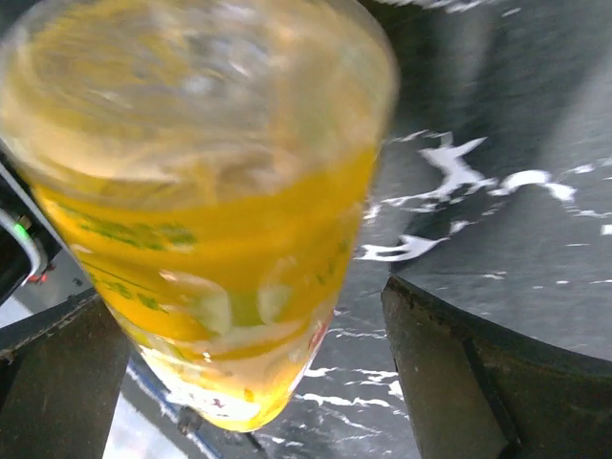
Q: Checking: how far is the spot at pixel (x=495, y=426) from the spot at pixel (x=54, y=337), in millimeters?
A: 91mm
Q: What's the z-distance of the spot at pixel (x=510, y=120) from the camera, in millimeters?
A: 107mm
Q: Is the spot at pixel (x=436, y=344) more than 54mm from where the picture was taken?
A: yes
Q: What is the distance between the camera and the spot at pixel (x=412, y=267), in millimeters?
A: 153mm
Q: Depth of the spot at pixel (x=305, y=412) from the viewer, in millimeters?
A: 276mm
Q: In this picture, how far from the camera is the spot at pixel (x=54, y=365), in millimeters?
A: 86mm
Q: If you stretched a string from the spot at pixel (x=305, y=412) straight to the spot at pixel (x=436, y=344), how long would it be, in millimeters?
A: 198mm
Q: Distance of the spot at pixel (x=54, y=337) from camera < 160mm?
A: yes
